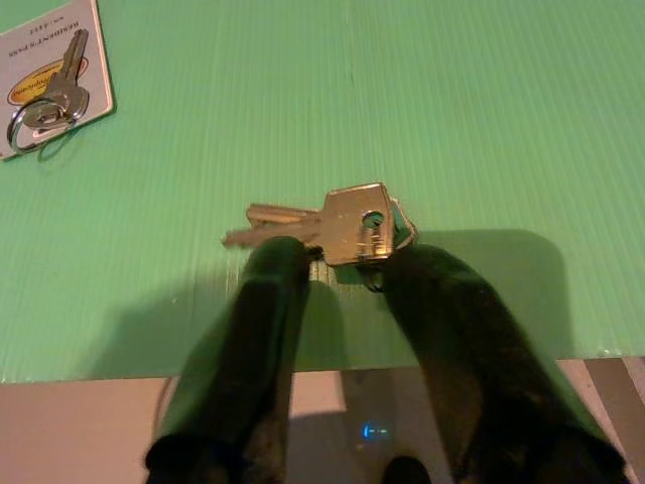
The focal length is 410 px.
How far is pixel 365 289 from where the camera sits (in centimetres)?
10.7

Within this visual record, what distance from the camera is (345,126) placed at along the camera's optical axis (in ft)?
0.42

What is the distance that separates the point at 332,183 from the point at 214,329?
2.35 inches

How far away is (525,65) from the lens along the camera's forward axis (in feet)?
0.41

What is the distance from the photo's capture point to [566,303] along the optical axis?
0.316ft

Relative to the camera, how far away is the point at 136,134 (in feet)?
0.47

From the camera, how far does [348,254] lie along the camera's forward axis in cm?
10.2

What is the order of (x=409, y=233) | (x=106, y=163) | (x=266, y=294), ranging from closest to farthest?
1. (x=266, y=294)
2. (x=409, y=233)
3. (x=106, y=163)

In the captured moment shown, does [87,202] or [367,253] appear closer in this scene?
[367,253]

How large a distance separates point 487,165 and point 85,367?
0.13 meters

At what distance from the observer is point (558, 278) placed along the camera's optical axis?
0.10 m

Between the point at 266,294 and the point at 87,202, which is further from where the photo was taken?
the point at 87,202

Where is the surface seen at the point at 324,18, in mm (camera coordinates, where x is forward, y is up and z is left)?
(149, 80, -1)

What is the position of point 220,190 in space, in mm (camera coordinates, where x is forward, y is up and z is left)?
(127, 15, 32)

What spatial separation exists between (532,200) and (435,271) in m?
0.04

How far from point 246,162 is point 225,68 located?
0.147ft

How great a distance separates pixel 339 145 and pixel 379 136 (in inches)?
0.49

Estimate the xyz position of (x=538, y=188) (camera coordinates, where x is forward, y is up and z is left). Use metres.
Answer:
(0.108, 0.013, -0.058)

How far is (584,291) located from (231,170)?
10.3cm

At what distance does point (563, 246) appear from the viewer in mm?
101

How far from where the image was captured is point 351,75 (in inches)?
5.34

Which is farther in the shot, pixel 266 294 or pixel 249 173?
pixel 249 173

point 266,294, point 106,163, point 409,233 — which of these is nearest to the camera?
point 266,294
